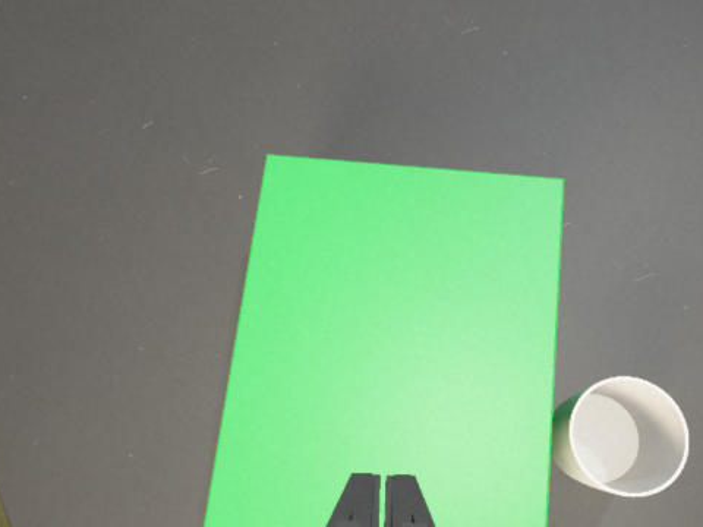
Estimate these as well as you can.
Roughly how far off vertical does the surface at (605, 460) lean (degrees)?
90

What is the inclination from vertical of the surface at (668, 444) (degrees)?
1

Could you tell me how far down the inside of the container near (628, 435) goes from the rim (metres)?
0.05

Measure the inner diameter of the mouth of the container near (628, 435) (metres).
0.04

